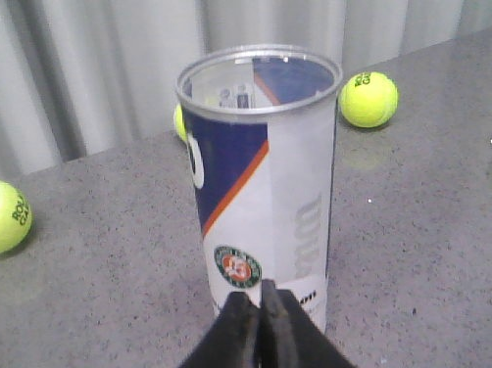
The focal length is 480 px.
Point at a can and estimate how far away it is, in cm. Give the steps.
Position in the image: (264, 195)
Edges: (193, 180), (332, 189)
Size in the image = sqrt((332 - 193)^2 + (189 - 180)^2) = 139 px
Physical size: about 6.8 cm
Distance from the camera = focal length * physical size / size in the image = 480 * 6.8 / 139 = 23.5 cm
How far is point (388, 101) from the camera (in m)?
0.555
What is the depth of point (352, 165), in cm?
52.1
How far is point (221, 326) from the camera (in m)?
0.097
